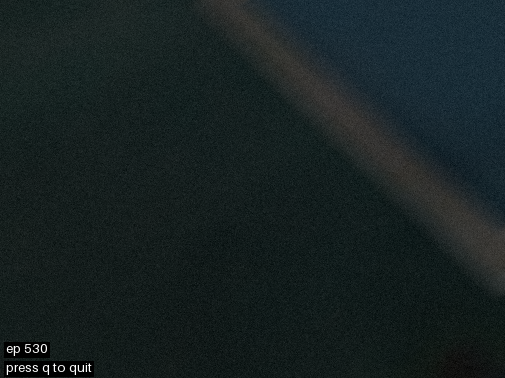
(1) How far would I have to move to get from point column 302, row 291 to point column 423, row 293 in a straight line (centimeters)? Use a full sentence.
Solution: The actual distance between point column 302, row 291 and point column 423, row 293 is close to 6.5 cm.
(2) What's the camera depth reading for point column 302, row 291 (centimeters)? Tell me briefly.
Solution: Point column 302, row 291 sits 26.4 cm from the camera.
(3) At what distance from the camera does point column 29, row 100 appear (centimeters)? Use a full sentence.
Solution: The range from the camera to point column 29, row 100 is 31.6 cm.
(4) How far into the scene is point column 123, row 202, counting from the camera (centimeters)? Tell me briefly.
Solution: The depth at point column 123, row 202 is 28.2 cm.
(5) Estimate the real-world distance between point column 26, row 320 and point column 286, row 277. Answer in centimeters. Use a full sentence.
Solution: The estimated distance from point column 286, row 277 to point column 26, row 320 is 14.3 cm.
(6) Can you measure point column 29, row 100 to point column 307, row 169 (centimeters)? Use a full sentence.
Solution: A string stretched from point column 29, row 100 to point column 307, row 169 would measure 20.4 cm.
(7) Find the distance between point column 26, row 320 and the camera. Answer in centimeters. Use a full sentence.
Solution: In camera coordinates, point column 26, row 320 has a depth of 24.7 cm.
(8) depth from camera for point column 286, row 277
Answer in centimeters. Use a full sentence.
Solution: Along the camera's viewing axis, point column 286, row 277 is 26.7 cm out.
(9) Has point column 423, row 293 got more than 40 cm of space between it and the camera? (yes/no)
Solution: no
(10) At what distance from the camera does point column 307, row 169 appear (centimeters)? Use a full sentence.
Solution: The camera sees point column 307, row 169 at a depth of 30.2 cm.
